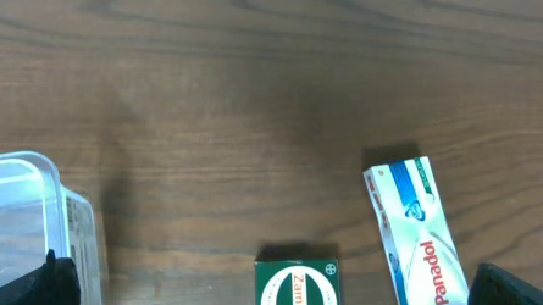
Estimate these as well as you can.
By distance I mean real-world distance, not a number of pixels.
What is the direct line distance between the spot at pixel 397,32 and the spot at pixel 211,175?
Close to 22.7 cm.
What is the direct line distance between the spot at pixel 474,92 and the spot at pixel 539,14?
Close to 12.7 cm.
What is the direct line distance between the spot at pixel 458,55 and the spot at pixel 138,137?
Close to 31.2 cm.
